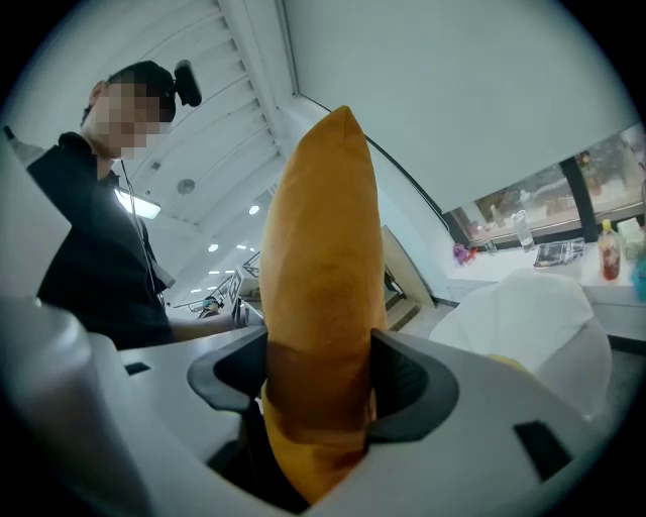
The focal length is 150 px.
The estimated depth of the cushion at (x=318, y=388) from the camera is 76 mm.
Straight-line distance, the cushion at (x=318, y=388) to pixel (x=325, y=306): 53 mm.
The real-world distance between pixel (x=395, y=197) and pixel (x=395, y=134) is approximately 453 mm.
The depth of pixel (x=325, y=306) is 84 mm.
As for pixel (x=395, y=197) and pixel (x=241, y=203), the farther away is pixel (x=241, y=203).
